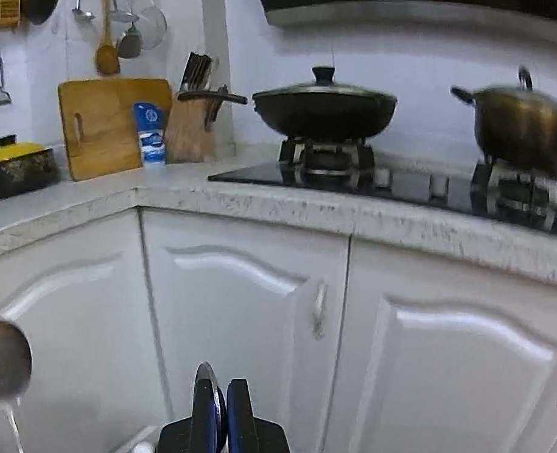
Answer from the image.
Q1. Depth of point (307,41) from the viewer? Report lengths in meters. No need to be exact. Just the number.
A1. 1.06

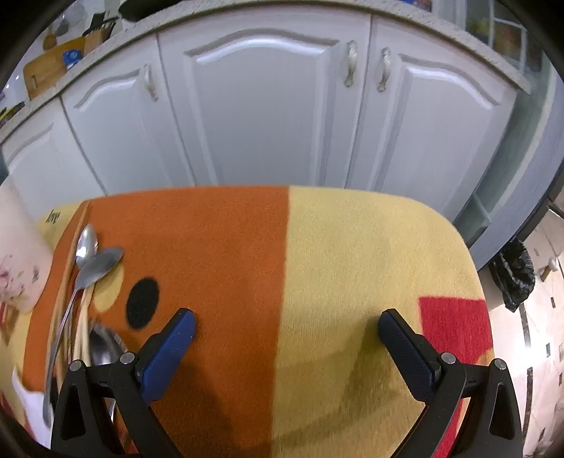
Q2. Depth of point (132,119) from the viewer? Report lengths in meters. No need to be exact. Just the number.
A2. 0.41

